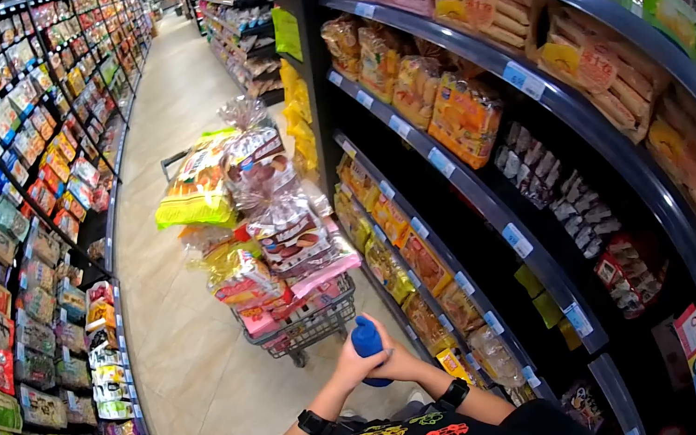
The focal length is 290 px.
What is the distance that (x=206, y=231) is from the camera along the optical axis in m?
0.76

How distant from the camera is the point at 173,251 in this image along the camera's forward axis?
5.862ft

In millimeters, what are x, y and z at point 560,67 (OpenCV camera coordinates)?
(333, -223, 301)

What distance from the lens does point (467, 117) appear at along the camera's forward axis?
0.56 meters

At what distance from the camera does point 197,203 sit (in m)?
0.62

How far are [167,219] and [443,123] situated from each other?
714 mm

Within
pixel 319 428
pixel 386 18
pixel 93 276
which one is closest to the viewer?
pixel 319 428

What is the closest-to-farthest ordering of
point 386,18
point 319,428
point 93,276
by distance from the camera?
point 319,428 < point 386,18 < point 93,276

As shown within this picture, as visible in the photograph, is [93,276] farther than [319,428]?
Yes

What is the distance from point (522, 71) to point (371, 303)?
4.542 ft

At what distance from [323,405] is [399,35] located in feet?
2.90

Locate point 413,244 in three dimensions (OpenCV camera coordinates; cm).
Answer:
(25.1, 10.4, 107.9)

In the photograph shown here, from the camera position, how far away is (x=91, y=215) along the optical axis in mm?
1732

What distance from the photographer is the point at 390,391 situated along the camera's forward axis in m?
1.25

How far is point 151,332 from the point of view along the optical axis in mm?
1398

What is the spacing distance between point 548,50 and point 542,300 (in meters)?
0.66

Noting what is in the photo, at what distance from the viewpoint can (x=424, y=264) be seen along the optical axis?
1051mm

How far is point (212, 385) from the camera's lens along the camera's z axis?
4.166 ft

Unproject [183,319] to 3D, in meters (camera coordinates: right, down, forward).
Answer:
(-1.007, 0.643, 1.489)

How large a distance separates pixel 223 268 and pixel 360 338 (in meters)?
0.36

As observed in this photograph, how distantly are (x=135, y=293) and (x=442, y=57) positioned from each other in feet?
7.01
